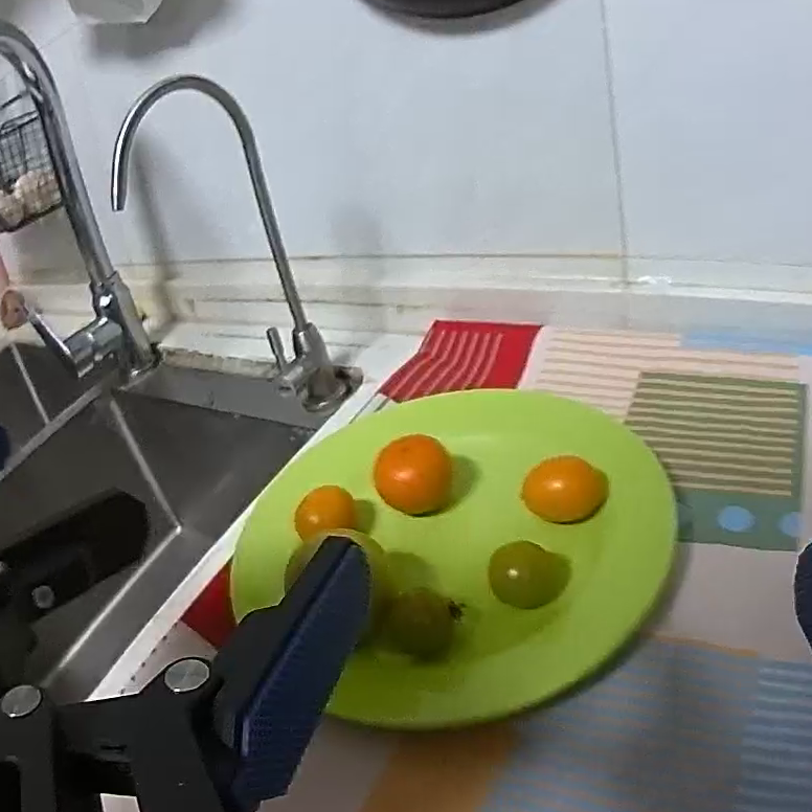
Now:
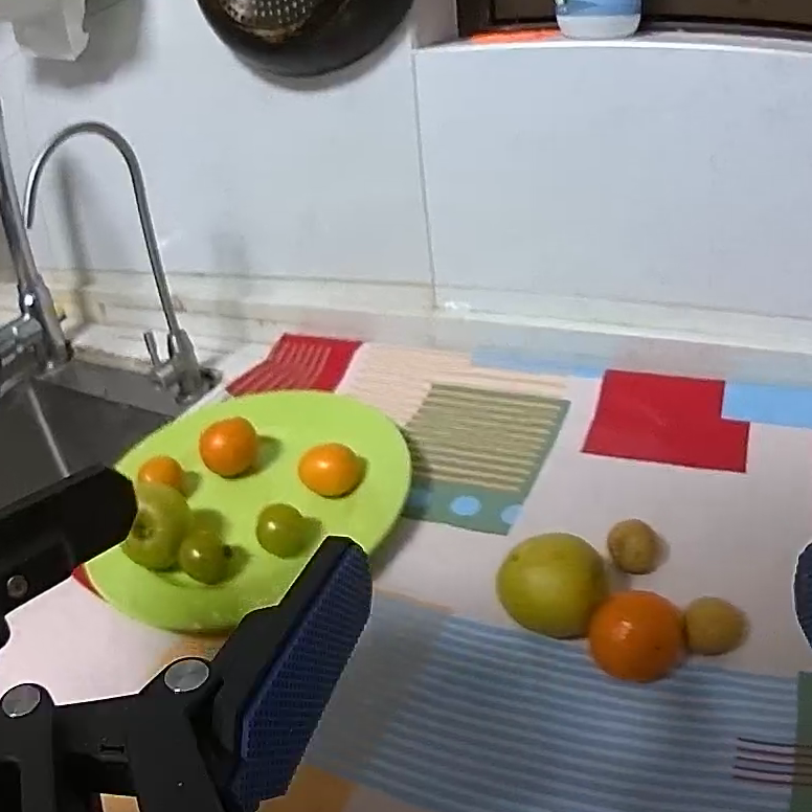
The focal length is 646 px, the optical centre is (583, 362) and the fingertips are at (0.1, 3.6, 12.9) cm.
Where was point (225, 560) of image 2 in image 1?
[451, 623]
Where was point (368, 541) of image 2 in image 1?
[649, 577]
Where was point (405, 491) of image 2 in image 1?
[674, 510]
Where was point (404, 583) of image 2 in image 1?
[694, 625]
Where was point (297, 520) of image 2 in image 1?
[542, 560]
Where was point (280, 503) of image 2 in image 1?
[519, 541]
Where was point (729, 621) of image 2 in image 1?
out of view
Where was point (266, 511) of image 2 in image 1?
[500, 553]
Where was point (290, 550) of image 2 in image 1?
[533, 599]
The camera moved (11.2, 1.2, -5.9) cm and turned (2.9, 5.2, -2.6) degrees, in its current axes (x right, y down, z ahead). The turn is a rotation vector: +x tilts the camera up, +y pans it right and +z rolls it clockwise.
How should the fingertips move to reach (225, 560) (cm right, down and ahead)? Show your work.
Same point in image 1: (451, 623)
Lens distortion: too large to triangulate
Depth by eye ≈ 29.9 cm
Right of the camera ≈ -19.3 cm
Down from the camera ≈ 10.7 cm
From the fingertips = (right, down, depth) − fingertips = (-19.3, 10.7, 29.9) − (0.1, 3.6, 12.9) = (-19.4, 7.1, 17.0) cm
Between the fingers? no
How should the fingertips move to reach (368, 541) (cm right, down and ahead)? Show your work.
Same point in image 1: (649, 577)
Lens distortion: too large to triangulate
Depth by eye ≈ 31.6 cm
Right of the camera ≈ -11.2 cm
Down from the camera ≈ 9.4 cm
From the fingertips = (right, down, depth) − fingertips = (-11.2, 9.4, 31.6) − (0.1, 3.6, 12.9) = (-11.3, 5.8, 18.7) cm
Between the fingers? no
